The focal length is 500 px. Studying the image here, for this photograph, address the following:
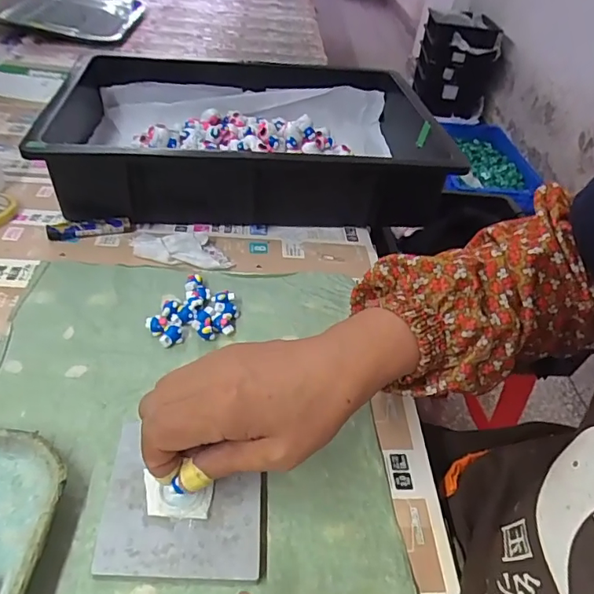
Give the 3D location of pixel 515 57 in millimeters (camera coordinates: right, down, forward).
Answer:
(1062, -1161, 2416)

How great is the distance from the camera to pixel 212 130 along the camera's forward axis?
2.150 feet

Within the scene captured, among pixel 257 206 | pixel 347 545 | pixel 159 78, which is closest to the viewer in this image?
pixel 347 545

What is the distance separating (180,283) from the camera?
466 millimetres

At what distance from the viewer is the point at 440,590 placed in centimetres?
30.6

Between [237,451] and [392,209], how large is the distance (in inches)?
13.90

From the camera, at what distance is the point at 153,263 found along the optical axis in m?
0.487

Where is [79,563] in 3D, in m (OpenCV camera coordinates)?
(-0.128, 0.157, 0.293)

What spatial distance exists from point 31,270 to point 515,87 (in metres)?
2.592

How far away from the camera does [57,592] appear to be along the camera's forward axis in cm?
28.2

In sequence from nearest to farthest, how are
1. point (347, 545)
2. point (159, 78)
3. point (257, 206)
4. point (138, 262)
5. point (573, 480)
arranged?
point (573, 480)
point (347, 545)
point (138, 262)
point (257, 206)
point (159, 78)

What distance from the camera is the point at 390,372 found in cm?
30.6

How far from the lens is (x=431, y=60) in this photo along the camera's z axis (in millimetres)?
2492

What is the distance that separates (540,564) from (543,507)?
0.030 metres

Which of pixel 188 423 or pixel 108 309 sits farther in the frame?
pixel 108 309

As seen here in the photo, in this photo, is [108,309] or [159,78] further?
[159,78]

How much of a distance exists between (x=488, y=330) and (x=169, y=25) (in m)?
1.144

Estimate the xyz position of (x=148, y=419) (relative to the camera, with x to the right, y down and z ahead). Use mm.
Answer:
(-85, 70, 285)

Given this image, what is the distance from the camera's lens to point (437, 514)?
0.340 meters

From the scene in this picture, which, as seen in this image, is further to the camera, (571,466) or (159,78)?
(159,78)

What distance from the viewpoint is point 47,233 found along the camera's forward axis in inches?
19.36

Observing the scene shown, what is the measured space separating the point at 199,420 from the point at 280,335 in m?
0.183

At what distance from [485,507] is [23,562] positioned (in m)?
0.298
